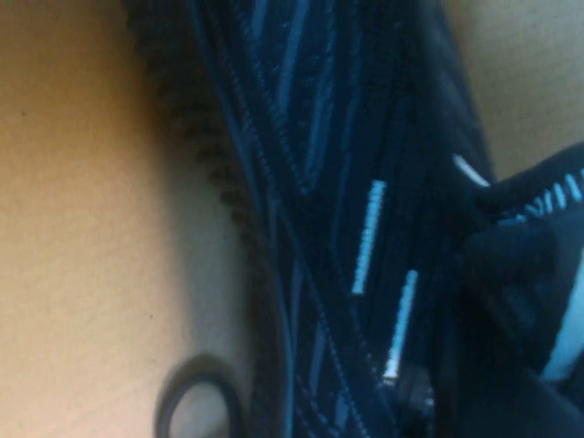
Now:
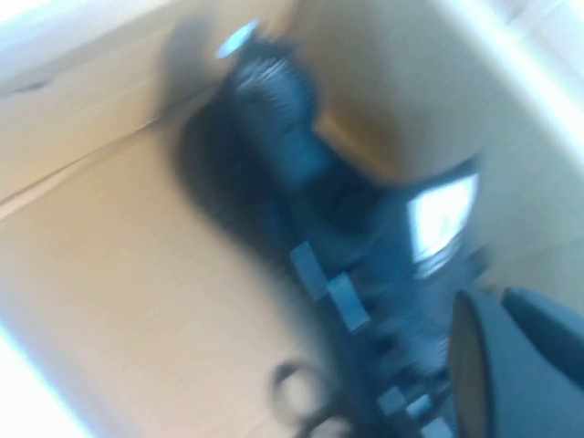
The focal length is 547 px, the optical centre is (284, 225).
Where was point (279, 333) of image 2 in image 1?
[144, 347]
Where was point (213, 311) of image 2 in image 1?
[41, 281]
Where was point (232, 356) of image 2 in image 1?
[50, 367]
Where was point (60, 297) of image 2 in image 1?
out of view
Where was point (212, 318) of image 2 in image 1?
[36, 292]
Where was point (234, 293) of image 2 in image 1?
[89, 261]
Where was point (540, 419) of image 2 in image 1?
on the gripper
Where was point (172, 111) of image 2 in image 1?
out of view
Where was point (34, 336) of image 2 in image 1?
out of view
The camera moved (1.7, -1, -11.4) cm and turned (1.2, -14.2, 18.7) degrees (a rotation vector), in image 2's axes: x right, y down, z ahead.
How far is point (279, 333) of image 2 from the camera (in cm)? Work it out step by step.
Match in image 1: (144, 347)
Lens distortion: small
Without the rotation = (144, 347) rotated by (-1.2, 14.2, -18.7) degrees = (327, 372)
Parallax in x = 327 - 279 = 48 px
Pixels from centre = 327 - 284 = 43 px
Depth = (focal length · move right - pixels from centre · move ahead) / parallax = (547 · 1.7 - 43 · (-11.4)) / 48 = (929.9 - (-490.2)) / 48 = 1420.1 / 48 = 29.6 cm
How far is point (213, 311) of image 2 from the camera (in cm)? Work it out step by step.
Match in image 1: (41, 281)
Lens distortion: small
Without the rotation = (41, 281) rotated by (-1.2, 14.2, -18.7) degrees = (217, 337)
Parallax in y = 337 - 311 = 26 px
Pixels from centre = 337 - 225 = 112 px
Depth = (focal length · move down - pixels from centre · move ahead) / parallax = (547 · (-1) - 112 · (-11.4)) / 26 = (-547 - (-1276.8)) / 26 = 729.8 / 26 = 28.1 cm
